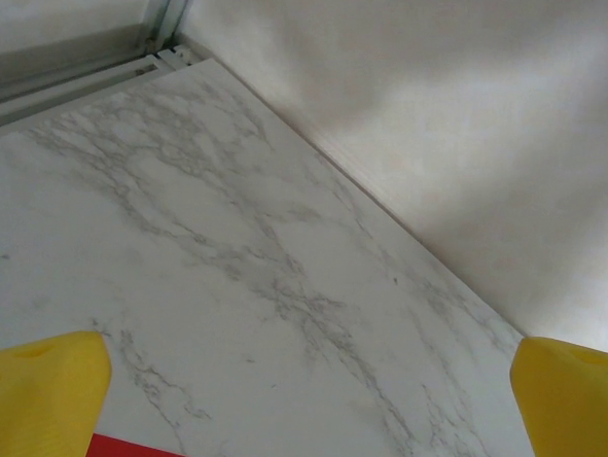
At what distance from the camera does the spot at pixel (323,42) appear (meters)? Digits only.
0.428
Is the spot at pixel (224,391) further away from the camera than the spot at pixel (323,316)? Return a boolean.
false
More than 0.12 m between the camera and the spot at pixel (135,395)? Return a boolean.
true
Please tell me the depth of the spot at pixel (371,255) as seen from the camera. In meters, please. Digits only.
0.445
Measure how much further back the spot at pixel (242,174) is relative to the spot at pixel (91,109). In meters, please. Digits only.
0.059
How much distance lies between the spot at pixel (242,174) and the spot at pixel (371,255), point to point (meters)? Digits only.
0.166
